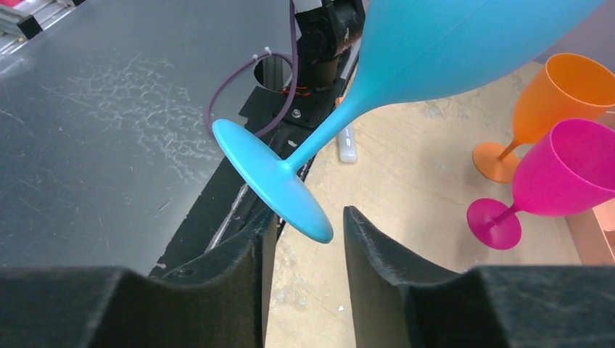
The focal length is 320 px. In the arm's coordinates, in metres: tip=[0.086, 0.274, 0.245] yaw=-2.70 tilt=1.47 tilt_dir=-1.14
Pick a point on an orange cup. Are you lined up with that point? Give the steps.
Orange cup: pixel (568, 70)
Going straight down, the gripper lands at: (296, 307)
Offset right in the image ≈ 0.315 m
Offset up in the image ≈ 0.242 m
Image right, in the arm's axes = (cos(yaw), sin(yaw)) = (cos(-2.70), sin(-2.70)) = (-0.904, -0.427)
Image up, in the arm's axes = (-sin(yaw), cos(yaw)) = (0.427, -0.904)
Move = offset right · image right + offset up · image up = 0.315 · (-0.904, -0.427) + 0.242 · (0.427, -0.904) = (-0.181, -0.353) m
Goal = tip + move = (0.086, 0.274) + (-0.181, -0.353) = (-0.095, -0.079) m
Length of the move = √((-0.181)² + (-0.353)²) = 0.397 m
Lined up (within 0.02 m)? 0.397 ≥ 0.02, so no
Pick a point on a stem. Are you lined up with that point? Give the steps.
Stem: pixel (516, 144)
Going straight down, the gripper lands at: (296, 307)
Offset right in the image ≈ 0.294 m
Offset up in the image ≈ 0.204 m
Image right, in the arm's axes = (cos(yaw), sin(yaw)) = (cos(-2.70), sin(-2.70)) = (-0.904, -0.427)
Image up, in the arm's axes = (-sin(yaw), cos(yaw)) = (0.427, -0.904)
Move = offset right · image right + offset up · image up = 0.294 · (-0.904, -0.427) + 0.204 · (0.427, -0.904) = (-0.179, -0.310) m
Goal = tip + move = (0.086, 0.274) + (-0.179, -0.310) = (-0.093, -0.036) m
Length of the move = √((-0.179)² + (-0.310)²) = 0.358 m
Lined up (within 0.02 m)? 0.358 ≥ 0.02, so no
